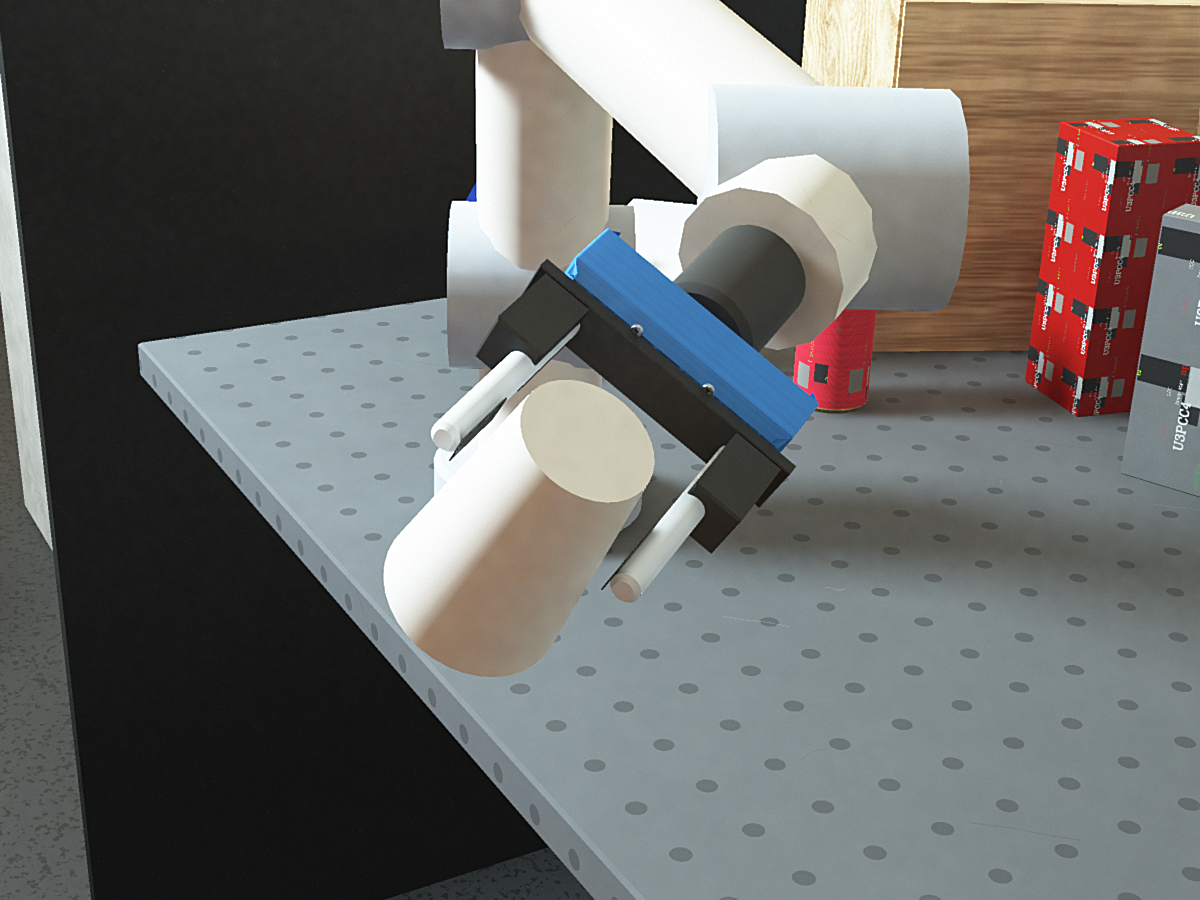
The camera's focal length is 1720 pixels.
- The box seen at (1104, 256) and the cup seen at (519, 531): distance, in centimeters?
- The distance is about 74.0 cm.
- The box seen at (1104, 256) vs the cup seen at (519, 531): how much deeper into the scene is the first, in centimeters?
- Depth difference is 62.4 cm.
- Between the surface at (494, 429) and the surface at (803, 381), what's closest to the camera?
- That would be the surface at (494, 429).
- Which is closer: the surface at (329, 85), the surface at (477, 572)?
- The surface at (477, 572) is the nearer one.
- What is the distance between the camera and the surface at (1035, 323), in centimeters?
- I'd say 125.2 cm.
